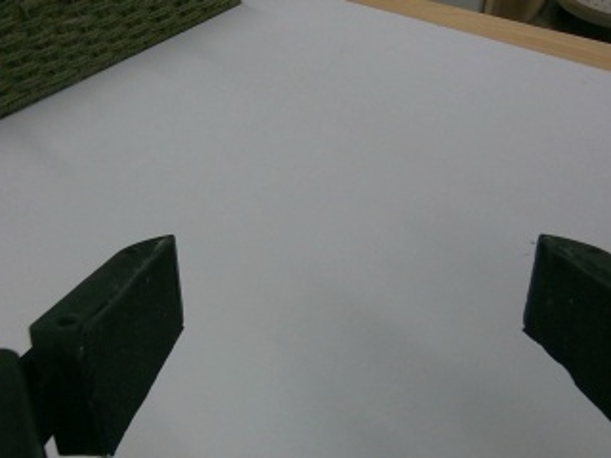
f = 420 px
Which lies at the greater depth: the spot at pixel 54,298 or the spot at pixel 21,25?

The spot at pixel 21,25

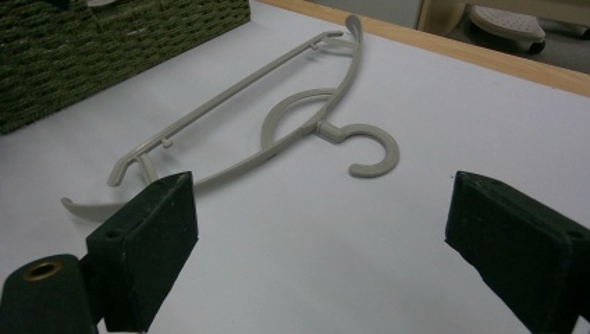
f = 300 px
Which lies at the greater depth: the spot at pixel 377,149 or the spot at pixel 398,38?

The spot at pixel 398,38

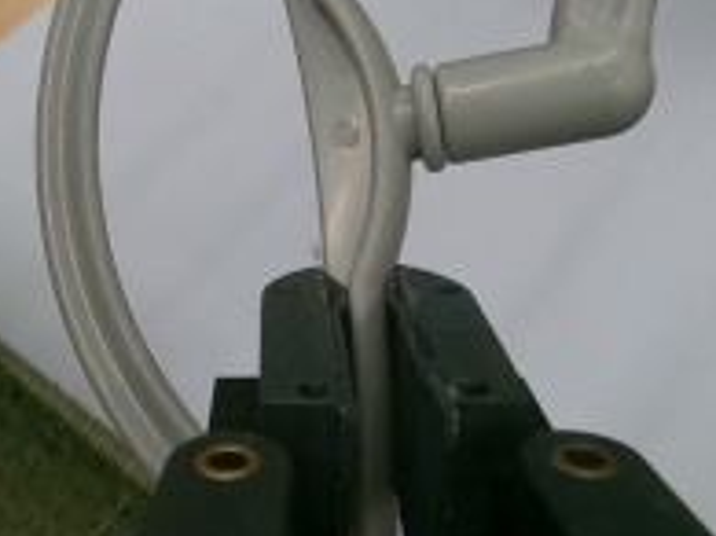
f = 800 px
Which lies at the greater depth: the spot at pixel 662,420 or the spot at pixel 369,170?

The spot at pixel 662,420

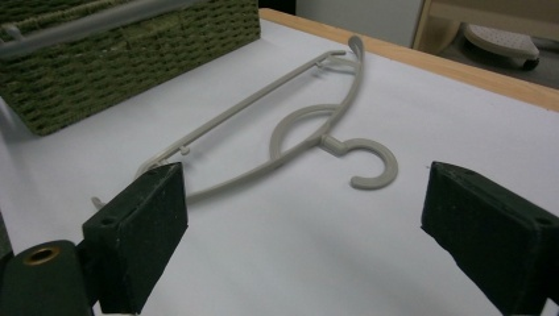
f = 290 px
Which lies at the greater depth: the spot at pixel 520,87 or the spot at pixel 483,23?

The spot at pixel 483,23

